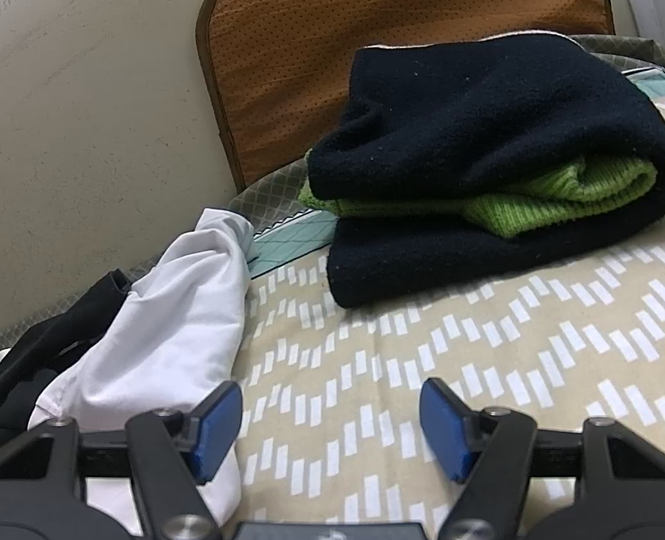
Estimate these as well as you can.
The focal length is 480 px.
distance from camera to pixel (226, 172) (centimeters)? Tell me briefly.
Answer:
Around 43.0 cm.
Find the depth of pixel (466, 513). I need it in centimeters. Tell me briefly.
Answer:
Somewhere near 6.0 cm.
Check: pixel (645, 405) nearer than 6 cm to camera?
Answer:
No.
